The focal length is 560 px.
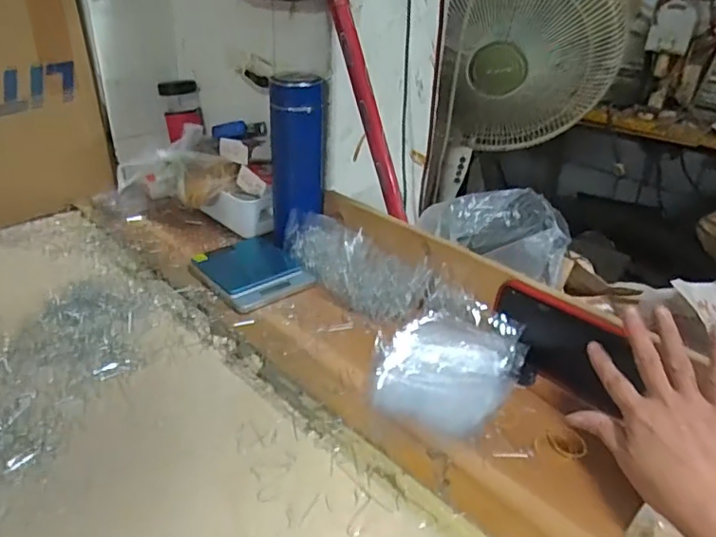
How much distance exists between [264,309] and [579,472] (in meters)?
0.353

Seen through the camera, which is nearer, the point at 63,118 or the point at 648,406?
the point at 648,406

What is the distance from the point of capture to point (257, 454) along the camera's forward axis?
0.462 meters

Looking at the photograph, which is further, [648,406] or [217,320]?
[217,320]

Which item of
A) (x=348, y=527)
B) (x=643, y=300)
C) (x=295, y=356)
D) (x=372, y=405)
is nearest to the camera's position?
(x=348, y=527)

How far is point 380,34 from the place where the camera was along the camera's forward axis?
699mm

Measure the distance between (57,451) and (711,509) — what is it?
0.484 metres

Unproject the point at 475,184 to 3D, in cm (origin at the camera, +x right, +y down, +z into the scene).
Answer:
(58.2, -41.7, 280.1)

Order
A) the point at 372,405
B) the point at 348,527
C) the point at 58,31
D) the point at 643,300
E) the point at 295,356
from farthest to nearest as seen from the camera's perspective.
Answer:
the point at 643,300
the point at 58,31
the point at 295,356
the point at 372,405
the point at 348,527

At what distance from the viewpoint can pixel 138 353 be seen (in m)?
0.560

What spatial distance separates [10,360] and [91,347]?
0.072 meters

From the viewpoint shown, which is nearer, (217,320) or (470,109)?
(217,320)

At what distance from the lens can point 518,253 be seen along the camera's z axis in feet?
2.394

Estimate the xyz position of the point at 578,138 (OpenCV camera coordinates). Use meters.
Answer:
(0.946, -0.555, 2.420)

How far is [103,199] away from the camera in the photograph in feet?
2.765

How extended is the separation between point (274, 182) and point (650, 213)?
219.7 cm

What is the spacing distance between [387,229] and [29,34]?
1.668ft

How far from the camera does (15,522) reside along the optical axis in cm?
40.1

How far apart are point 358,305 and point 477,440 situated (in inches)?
8.22

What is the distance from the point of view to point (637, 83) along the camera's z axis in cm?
199.5

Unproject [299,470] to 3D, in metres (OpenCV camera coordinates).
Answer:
(-0.046, 0.161, 0.450)

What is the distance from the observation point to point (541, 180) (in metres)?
2.716

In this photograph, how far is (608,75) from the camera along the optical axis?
1020 mm
